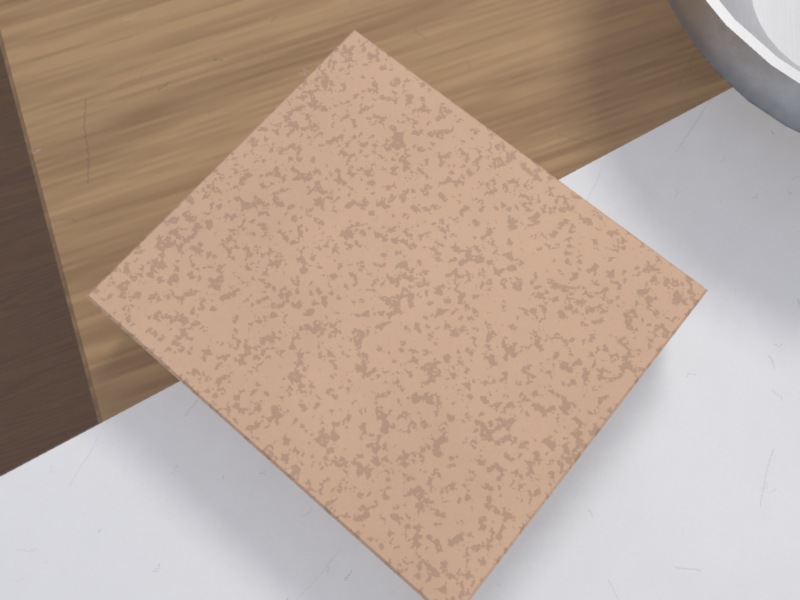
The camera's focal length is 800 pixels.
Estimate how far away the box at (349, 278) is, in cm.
22.0
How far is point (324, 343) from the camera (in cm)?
21.3
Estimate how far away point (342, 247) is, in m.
0.22
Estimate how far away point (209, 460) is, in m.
0.24
